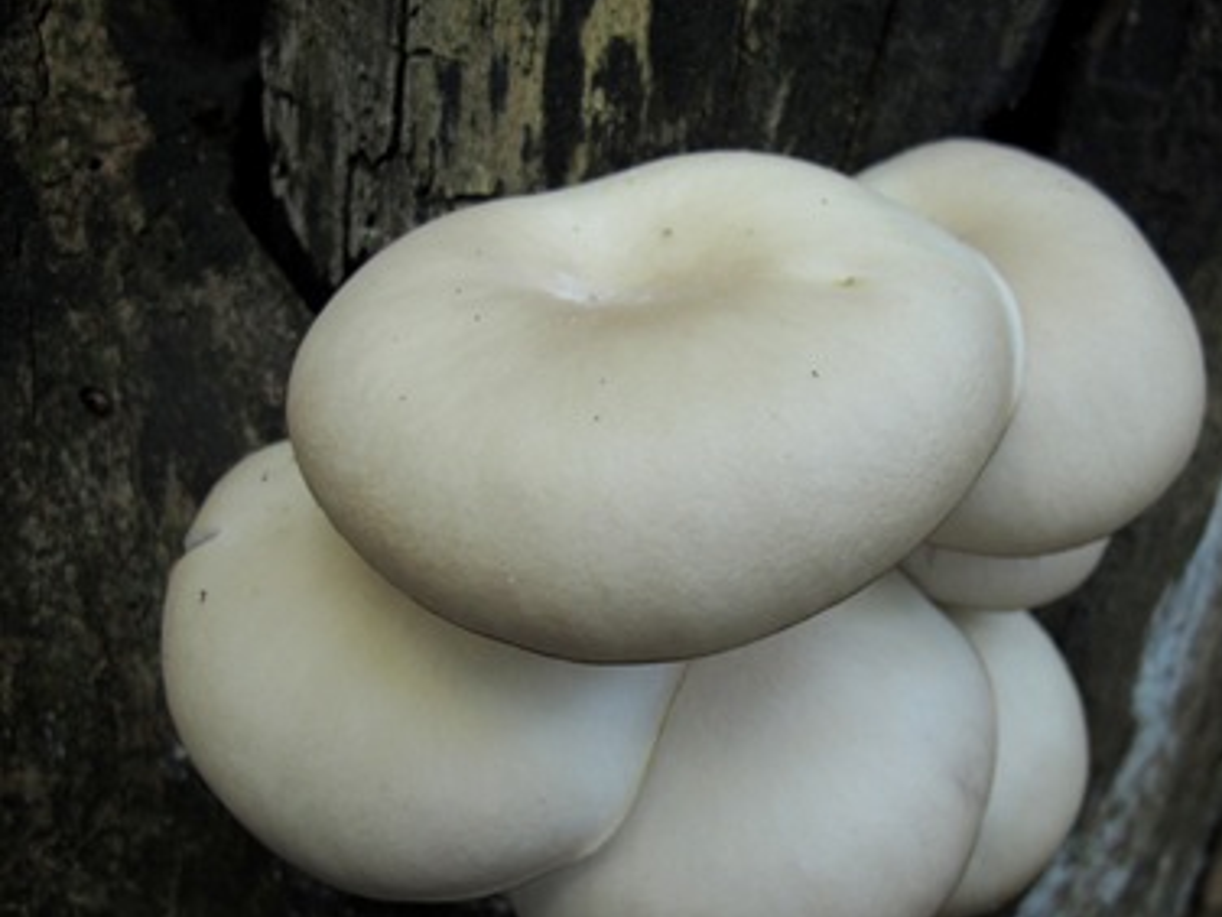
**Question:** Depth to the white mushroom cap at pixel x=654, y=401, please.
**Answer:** about 11.0 inches

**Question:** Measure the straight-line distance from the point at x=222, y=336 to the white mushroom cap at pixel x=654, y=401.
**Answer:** about 4.5 inches

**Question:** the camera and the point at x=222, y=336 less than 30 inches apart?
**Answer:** yes

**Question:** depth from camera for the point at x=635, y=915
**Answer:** about 13.1 inches

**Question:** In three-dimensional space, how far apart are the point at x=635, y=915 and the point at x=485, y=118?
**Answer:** about 5.0 inches

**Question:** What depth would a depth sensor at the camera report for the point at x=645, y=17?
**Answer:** about 13.9 inches

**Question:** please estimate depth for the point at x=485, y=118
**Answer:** about 13.9 inches

